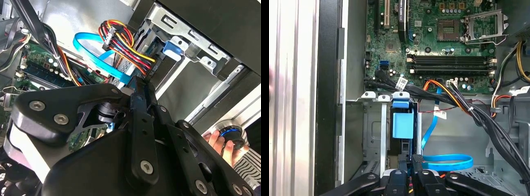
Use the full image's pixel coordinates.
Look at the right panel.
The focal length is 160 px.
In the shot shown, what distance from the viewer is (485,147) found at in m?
0.314

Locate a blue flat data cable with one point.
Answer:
(449,166)

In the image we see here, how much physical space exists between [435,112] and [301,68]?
0.292 metres

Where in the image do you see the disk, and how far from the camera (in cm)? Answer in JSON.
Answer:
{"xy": [403, 125], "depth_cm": 16.6}

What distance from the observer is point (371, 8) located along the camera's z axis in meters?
0.315

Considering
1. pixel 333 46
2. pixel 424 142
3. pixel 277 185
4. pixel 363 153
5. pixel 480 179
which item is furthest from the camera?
pixel 277 185

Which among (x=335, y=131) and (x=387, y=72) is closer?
(x=335, y=131)

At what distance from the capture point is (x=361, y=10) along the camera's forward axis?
28.2 centimetres

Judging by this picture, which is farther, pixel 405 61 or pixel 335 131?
pixel 405 61

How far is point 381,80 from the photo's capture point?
265mm

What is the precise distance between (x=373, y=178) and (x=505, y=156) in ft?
0.564

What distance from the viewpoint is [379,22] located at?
1.007ft

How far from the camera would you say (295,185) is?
1.099ft

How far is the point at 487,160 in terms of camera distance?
0.313m

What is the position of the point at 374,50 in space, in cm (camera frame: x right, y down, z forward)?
(-4.7, -9.4, 31.1)

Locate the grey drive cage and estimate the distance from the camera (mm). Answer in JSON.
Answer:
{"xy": [374, 134], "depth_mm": 323}

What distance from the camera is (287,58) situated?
0.342 m

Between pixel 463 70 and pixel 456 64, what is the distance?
26mm

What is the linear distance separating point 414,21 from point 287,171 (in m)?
0.400

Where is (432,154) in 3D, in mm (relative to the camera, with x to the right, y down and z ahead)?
(66, 107, 319)
